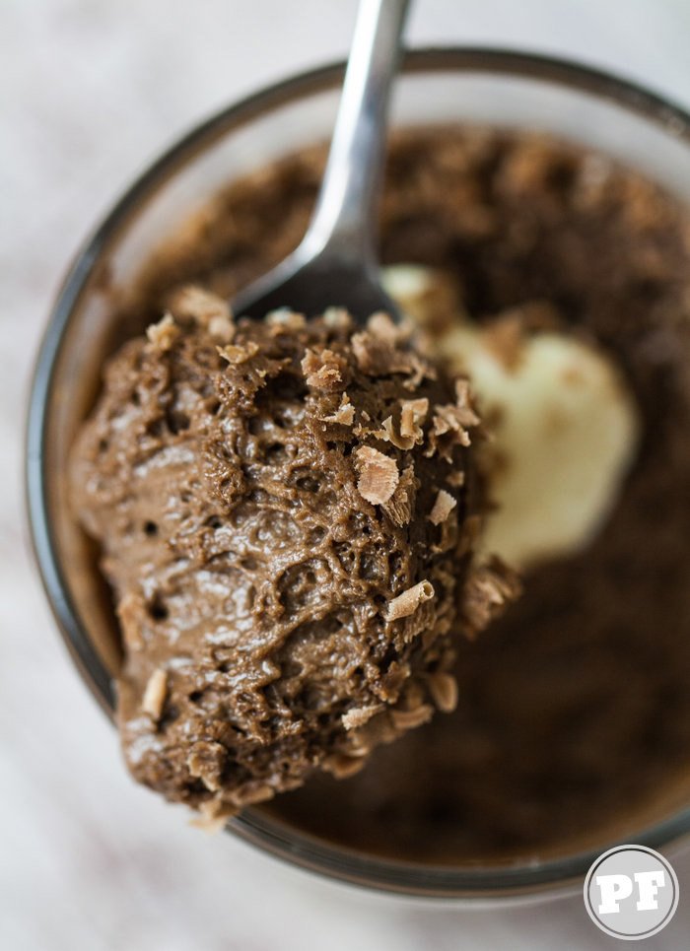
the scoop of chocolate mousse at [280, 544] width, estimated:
1.7 in
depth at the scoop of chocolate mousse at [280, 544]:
5.9 in
